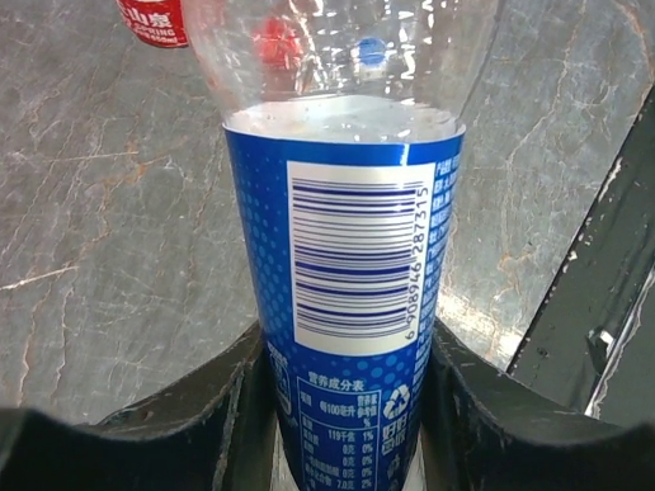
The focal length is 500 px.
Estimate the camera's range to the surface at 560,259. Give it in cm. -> 36.4 cm from the camera.
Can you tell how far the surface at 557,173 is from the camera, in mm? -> Its depth is about 379 mm.
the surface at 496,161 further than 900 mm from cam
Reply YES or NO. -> NO
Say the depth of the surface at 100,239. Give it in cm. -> 34.6 cm from the camera.
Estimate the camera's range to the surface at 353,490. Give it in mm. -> Roughly 105 mm from the viewpoint.
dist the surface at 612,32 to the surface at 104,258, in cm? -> Best guess: 44.1 cm.
